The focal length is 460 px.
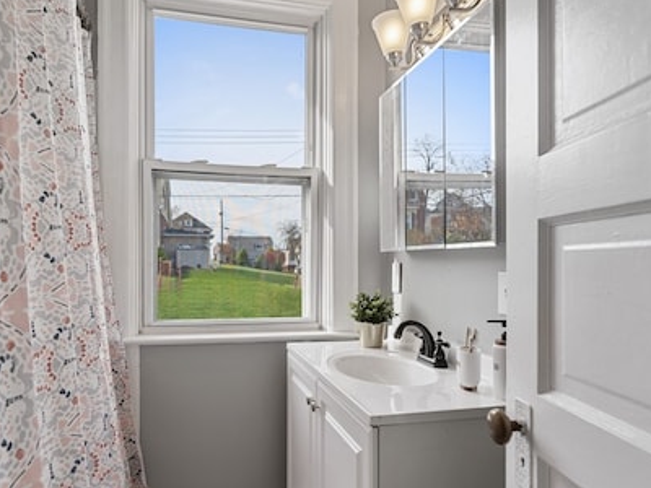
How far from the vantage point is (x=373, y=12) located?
219 centimetres

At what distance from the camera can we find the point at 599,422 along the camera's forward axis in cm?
60

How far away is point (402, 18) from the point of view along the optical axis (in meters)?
1.79

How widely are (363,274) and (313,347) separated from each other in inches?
19.0

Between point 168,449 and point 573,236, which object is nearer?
point 573,236

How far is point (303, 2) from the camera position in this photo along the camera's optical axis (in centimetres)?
209

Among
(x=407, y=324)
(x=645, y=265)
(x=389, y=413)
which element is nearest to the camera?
(x=645, y=265)

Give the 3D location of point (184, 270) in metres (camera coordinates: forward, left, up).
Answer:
(2.01, 0.64, -0.12)

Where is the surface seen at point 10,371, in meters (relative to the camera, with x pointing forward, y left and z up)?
(0.65, 0.48, -0.19)

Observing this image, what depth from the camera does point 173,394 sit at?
1838 mm

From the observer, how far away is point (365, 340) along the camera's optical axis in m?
1.81

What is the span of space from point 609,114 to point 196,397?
1.75 m

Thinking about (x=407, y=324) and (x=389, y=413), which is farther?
(x=407, y=324)

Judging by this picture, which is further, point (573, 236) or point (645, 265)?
point (573, 236)

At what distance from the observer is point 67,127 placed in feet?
3.49

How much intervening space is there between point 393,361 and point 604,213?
3.71ft

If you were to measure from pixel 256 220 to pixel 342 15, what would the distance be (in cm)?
101

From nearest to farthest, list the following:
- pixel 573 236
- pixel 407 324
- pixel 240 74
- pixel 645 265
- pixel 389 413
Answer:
pixel 645 265, pixel 573 236, pixel 389 413, pixel 407 324, pixel 240 74

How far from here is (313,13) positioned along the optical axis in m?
2.15

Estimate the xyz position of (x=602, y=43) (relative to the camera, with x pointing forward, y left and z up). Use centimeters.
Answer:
(62, -35, 25)

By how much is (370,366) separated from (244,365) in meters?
0.58

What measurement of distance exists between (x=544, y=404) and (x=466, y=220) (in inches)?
31.5

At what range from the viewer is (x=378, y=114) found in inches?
84.0
